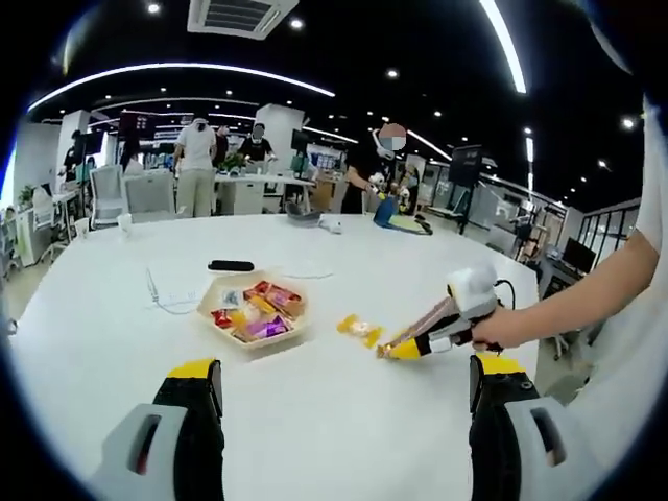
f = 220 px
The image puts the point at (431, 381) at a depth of 31.7 cm.
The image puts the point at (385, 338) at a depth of 40.8 cm.
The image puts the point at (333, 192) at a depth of 469.3 cm.
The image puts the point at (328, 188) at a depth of 462.4 cm.
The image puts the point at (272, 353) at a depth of 31.1 cm.
